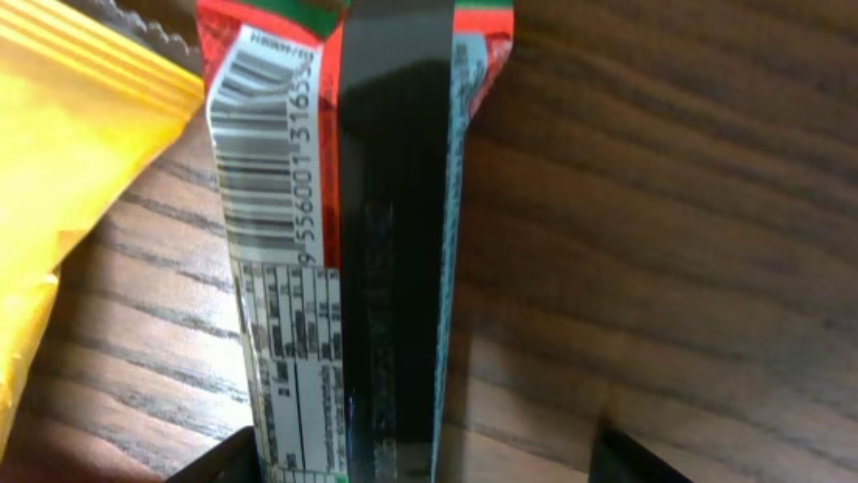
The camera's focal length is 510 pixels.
Operator question: is the puffy yellow bag at x=58, y=105 to the gripper's left in this view? Write 1 for yes and 0 for no.

1

What's the z-distance of the puffy yellow bag at x=58, y=105 from the camera? (Unit: centimetres) No need to be exact. Number only.

6

